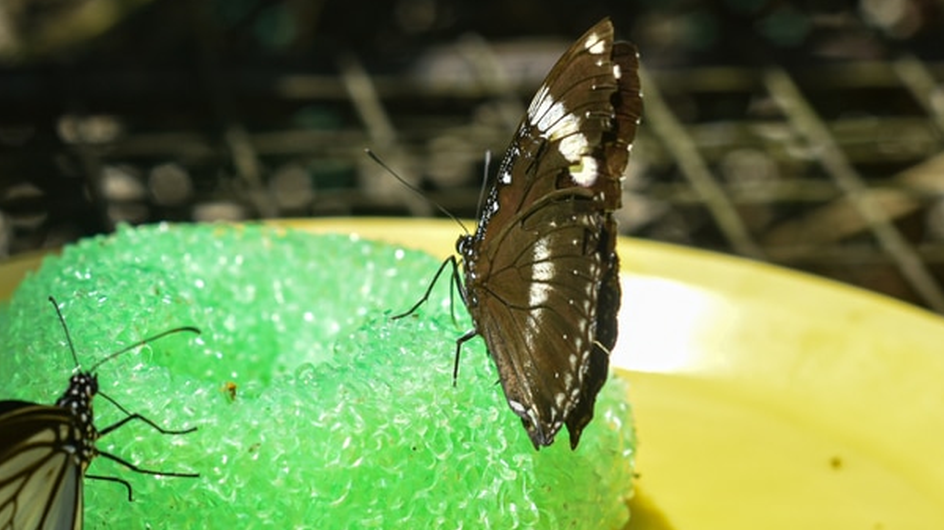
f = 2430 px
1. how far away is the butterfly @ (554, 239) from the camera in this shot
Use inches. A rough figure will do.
~16 inches.
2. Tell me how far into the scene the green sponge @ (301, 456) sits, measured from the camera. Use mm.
~379 millimetres.
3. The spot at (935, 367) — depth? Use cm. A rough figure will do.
~45 centimetres.
